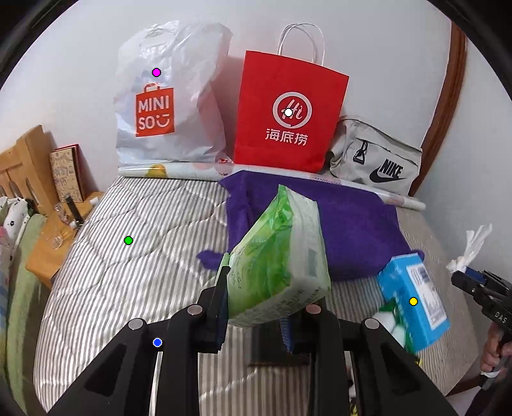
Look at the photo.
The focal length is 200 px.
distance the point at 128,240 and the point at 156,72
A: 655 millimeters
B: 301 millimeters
B

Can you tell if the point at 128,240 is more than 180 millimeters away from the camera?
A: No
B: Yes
B

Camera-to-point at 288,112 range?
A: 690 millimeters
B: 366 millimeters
B

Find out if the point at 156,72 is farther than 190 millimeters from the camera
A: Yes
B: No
A

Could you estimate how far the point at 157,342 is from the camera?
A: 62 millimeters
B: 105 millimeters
A

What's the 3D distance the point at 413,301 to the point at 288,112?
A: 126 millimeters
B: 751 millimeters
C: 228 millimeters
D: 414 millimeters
D

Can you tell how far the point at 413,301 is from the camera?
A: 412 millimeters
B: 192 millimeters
B

